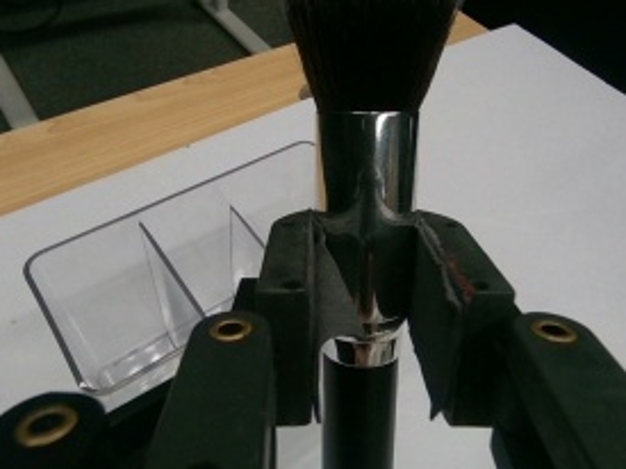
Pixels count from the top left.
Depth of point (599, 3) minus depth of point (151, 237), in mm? 501 mm.
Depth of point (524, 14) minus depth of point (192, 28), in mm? -857 mm.
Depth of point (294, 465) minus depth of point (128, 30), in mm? -1374 mm.
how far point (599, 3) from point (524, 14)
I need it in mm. 143 mm.
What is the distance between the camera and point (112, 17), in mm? 1649 mm.
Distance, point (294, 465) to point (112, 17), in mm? 1778 mm.
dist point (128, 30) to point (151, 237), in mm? 1664 mm.
